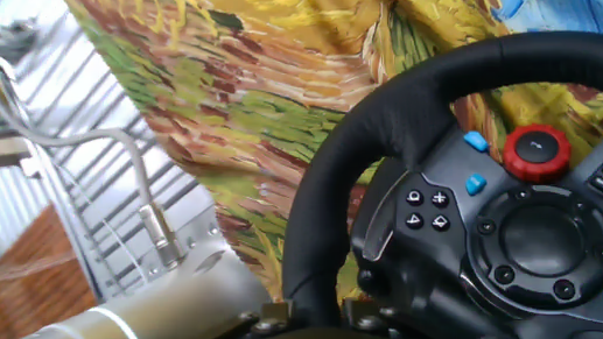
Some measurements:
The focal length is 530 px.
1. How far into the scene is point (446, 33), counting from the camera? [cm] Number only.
42.8
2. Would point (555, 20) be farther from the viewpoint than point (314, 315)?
Yes
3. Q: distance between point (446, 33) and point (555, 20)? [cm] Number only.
8.3
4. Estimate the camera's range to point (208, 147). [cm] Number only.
61.0
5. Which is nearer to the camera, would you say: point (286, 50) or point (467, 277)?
point (467, 277)
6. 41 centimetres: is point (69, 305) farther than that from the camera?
Yes
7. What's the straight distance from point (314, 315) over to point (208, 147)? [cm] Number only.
37.0
